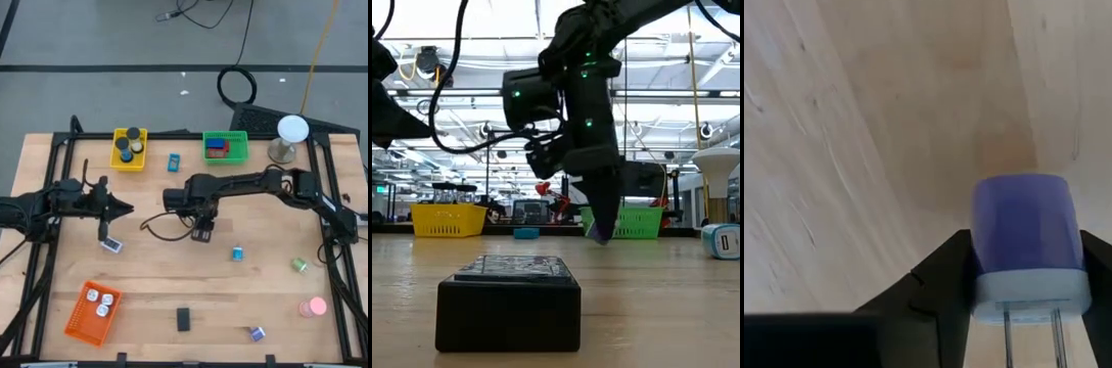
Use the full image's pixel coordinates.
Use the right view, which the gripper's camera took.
the point at column 862, row 219 depth estimate ... 13.0 centimeters.
foreground pick, the point at column 888, row 119 vs the small purple clip seen at column 1025, row 226 ... The small purple clip seen at column 1025, row 226.
the point at column 1071, row 354 depth (from camera) ... 15.8 centimeters.
the point at column 855, row 270 depth value ... 14.2 centimeters.
the point at column 1088, row 245/the point at column 1021, row 353 farther from lens ... The point at column 1021, row 353.
the point at column 837, row 12 z-depth ... 9.6 centimeters.
3D distance between the point at column 862, row 219 and the small purple clip seen at column 1025, row 226 ... 6.9 centimeters.
